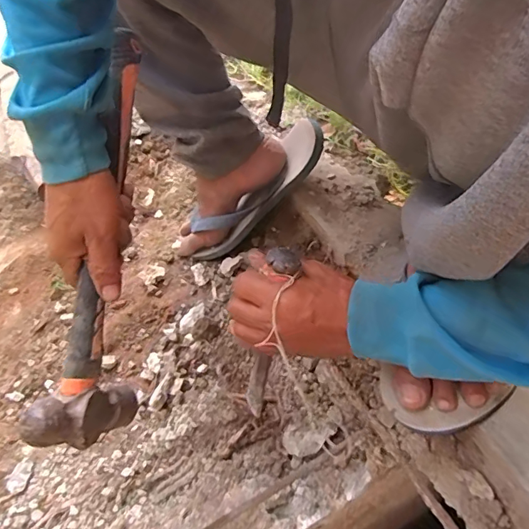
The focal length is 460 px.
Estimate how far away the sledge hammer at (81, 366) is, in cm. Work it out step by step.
Edges: (134, 35), (31, 446)
Real size parallel to the image plane: about 37.2 cm
Size in the image = sqrt((134 - 31)^2 + (446 - 35)^2) = 424 px
Distance = focal length * real size / size in the image = 460 * 37.2 / 424 = 40.4 cm
